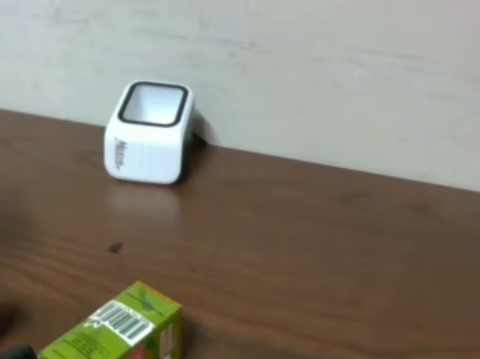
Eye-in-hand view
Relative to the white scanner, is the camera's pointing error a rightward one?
yes
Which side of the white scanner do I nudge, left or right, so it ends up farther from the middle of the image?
right
